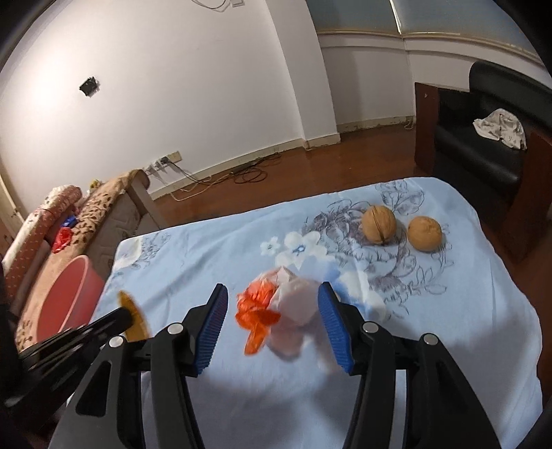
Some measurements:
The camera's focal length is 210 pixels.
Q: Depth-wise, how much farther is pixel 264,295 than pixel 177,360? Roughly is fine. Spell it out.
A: Nine centimetres
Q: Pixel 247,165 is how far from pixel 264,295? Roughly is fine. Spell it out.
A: One hundred fifty-nine centimetres
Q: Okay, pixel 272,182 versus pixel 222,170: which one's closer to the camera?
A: Pixel 272,182
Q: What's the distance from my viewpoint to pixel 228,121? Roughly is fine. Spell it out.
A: One hundred forty-three centimetres
